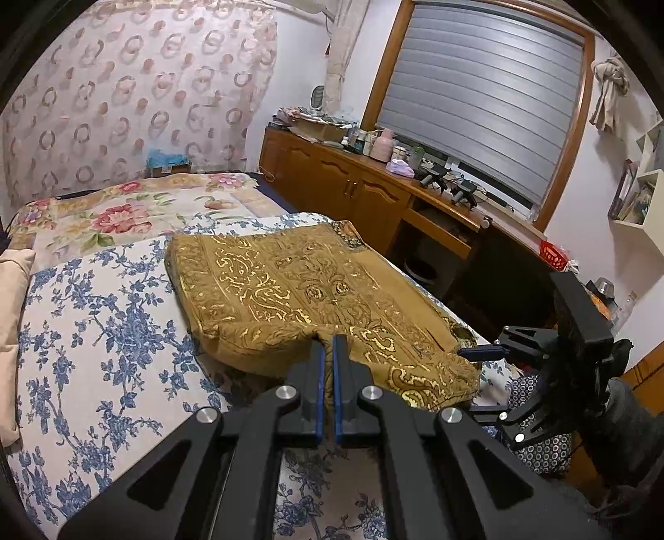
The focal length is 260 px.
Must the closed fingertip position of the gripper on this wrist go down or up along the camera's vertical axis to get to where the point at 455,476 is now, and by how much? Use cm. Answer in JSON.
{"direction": "down", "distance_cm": 1.7}

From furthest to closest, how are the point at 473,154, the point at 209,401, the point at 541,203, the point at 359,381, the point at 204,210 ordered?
the point at 473,154
the point at 541,203
the point at 204,210
the point at 209,401
the point at 359,381

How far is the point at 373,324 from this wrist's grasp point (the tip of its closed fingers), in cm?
14.8

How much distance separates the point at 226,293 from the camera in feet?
0.786

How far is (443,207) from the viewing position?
44.56 inches

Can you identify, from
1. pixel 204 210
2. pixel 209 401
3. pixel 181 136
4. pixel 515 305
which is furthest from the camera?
pixel 181 136

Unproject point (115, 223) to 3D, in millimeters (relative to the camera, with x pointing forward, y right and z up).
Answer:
(732, -841, 210)

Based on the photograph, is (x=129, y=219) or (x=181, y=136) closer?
(x=129, y=219)

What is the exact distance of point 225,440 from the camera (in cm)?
6.1

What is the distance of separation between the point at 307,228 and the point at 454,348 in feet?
0.923

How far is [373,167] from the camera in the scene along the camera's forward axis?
4.547 feet

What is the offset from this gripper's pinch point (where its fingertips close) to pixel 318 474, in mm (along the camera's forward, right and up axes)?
(26, -8, -120)

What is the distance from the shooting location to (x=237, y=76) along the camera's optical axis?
1445 mm

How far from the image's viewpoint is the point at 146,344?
19.1cm

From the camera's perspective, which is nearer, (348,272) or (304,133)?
(348,272)

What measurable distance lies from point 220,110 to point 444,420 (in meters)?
2.207

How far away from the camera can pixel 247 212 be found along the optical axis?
1.059m

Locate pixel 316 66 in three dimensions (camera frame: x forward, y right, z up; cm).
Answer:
(180.2, -12.5, 196.5)

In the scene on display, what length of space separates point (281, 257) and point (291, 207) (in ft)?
3.219

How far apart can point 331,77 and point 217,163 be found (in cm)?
120.2

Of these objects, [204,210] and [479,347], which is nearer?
[479,347]

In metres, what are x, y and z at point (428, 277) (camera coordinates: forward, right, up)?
(1.553, 0.633, -0.007)

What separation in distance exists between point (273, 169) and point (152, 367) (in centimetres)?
215.4

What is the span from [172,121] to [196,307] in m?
1.971

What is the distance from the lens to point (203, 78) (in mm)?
1303

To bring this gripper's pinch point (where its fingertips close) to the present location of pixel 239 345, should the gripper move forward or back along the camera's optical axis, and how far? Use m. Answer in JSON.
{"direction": "forward", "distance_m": 0.024}

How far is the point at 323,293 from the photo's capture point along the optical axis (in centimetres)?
28.1
